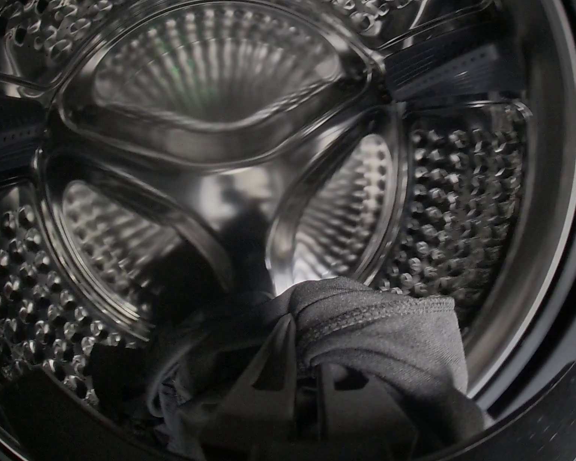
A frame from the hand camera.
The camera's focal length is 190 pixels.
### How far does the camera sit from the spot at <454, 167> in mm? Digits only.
194

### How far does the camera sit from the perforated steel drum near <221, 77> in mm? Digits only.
159

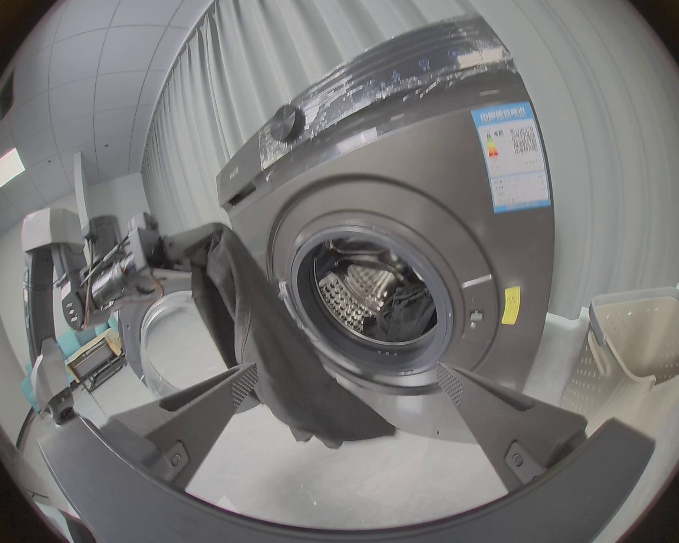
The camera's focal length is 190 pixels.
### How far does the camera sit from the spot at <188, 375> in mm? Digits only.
1049

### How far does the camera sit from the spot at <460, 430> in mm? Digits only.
333

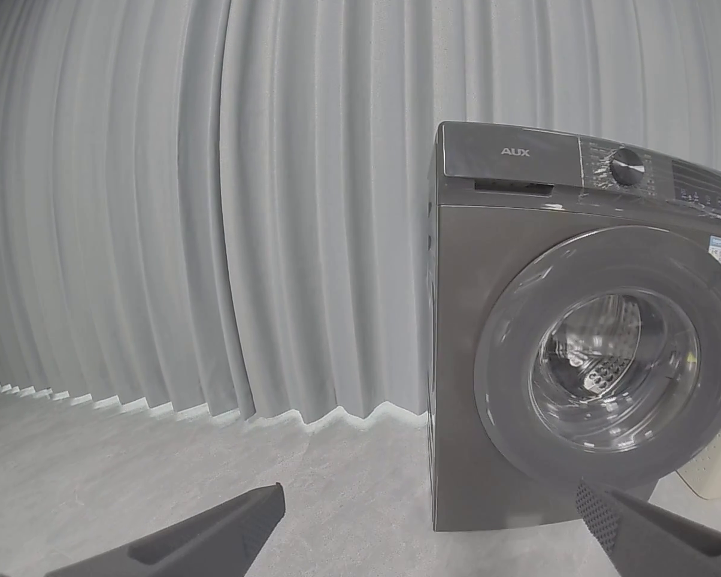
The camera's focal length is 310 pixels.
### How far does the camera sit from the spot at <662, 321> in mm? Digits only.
399

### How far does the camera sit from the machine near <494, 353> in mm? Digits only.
436

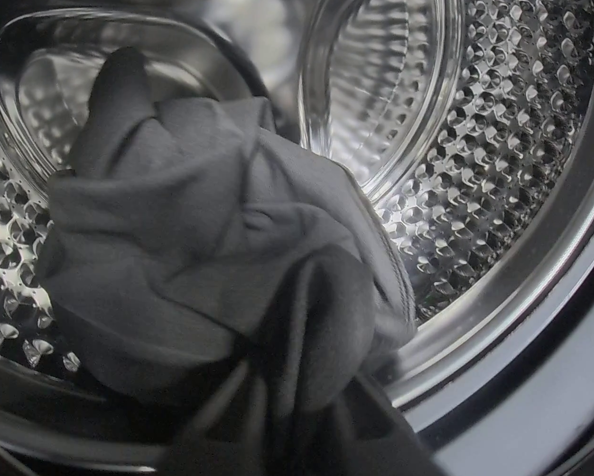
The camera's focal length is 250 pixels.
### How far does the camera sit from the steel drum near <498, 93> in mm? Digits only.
202

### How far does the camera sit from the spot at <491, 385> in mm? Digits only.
88

